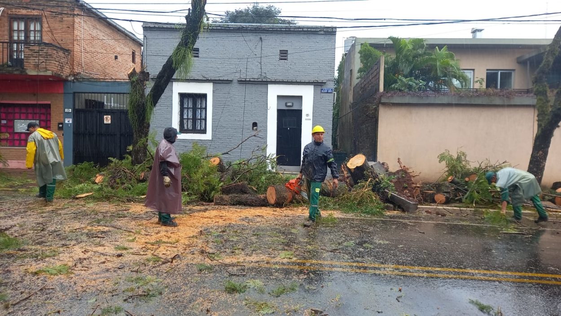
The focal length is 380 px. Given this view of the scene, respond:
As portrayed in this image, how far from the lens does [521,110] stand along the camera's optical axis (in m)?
11.4

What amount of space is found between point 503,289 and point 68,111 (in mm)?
14859

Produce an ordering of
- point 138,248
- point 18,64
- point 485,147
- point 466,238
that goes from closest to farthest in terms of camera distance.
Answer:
1. point 138,248
2. point 466,238
3. point 485,147
4. point 18,64

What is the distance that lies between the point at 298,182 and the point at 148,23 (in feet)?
31.2

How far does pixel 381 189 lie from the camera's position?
884 centimetres

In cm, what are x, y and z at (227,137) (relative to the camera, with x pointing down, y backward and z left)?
(-76, -1391, 196)

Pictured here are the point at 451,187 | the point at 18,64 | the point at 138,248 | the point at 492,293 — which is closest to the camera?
the point at 492,293

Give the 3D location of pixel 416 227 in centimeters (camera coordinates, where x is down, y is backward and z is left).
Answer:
(131, -709, -256)

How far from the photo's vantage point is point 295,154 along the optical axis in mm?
13812

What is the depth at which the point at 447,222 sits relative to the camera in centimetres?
768

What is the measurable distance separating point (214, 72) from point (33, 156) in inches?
295

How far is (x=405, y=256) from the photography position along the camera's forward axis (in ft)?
17.3

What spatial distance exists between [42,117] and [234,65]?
25.5 feet

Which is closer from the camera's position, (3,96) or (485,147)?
(485,147)

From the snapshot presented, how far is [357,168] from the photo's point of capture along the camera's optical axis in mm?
9148

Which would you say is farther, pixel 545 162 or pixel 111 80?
pixel 111 80

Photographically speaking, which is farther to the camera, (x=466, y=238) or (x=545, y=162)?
(x=545, y=162)

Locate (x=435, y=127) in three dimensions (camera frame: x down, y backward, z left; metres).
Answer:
(-0.92, -11.50, -4.74)

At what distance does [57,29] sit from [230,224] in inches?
489

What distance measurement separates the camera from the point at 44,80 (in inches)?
556

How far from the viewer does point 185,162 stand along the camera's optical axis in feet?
29.2

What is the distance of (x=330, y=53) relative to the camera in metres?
13.7

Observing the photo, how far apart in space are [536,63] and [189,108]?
14.4m
